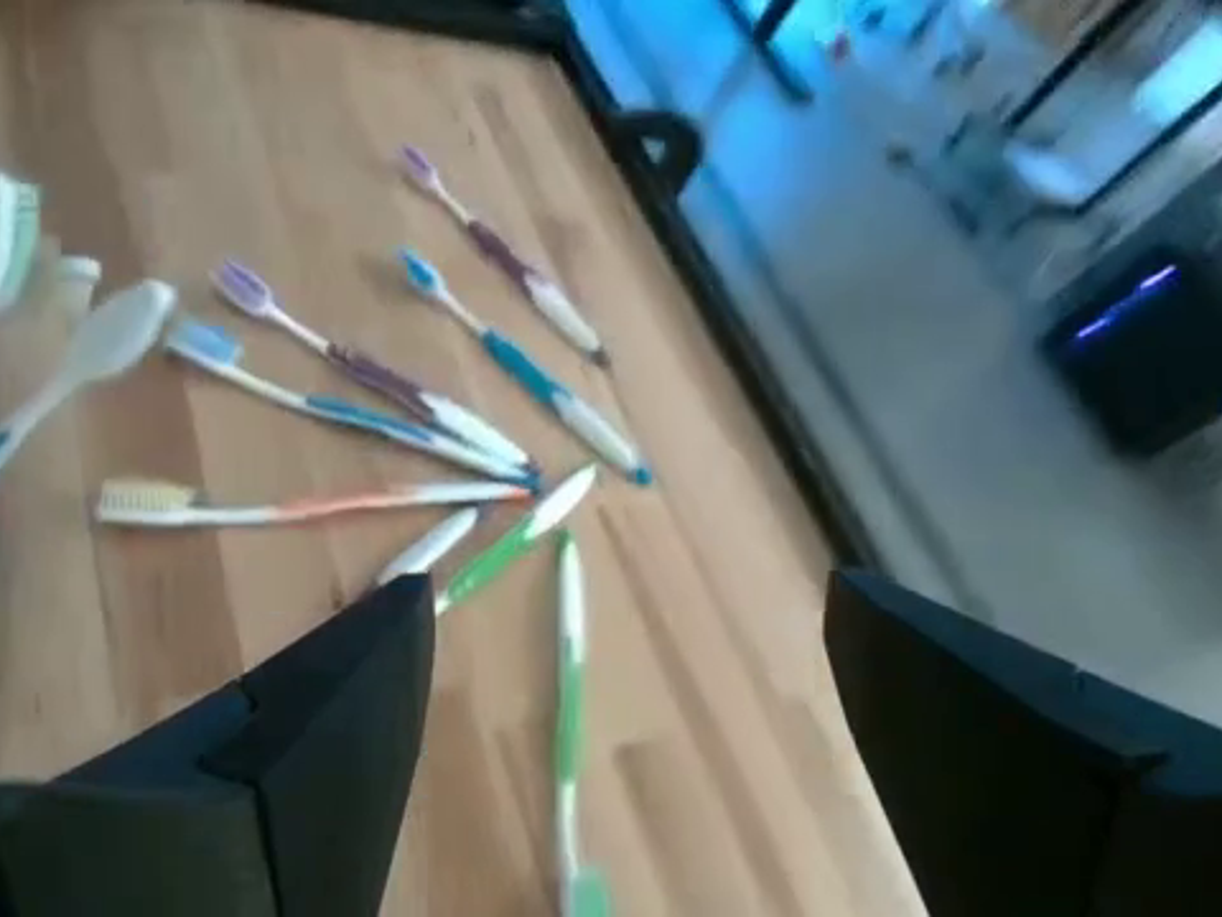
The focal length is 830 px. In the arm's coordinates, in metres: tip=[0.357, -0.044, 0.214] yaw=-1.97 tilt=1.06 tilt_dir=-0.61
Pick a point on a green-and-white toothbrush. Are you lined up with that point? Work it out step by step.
Green-and-white toothbrush: at (558, 505)
Spot straight below the gripper: (362, 900)
Error right in the picture ≈ 0.068 m
Error up in the picture ≈ 0.175 m
Picture right, in the arm's axes = (cos(yaw), sin(yaw)) = (cos(-1.97), sin(-1.97)) = (-0.389, -0.921)
Picture up, in the arm's axes = (-sin(yaw), cos(yaw)) = (0.921, -0.389)
Move = error right * picture right + error up * picture up = 0.068 * (-0.389, -0.921) + 0.175 * (0.921, -0.389) = (0.135, -0.131) m
New position = tip + move = (0.357, -0.044) + (0.135, -0.131) = (0.492, -0.175) m
Distance to move = sqrt(0.135^2 + (-0.131)^2) = 0.188 m
Lined up (within 0.02 m)? 0.188 >= 0.02, so no
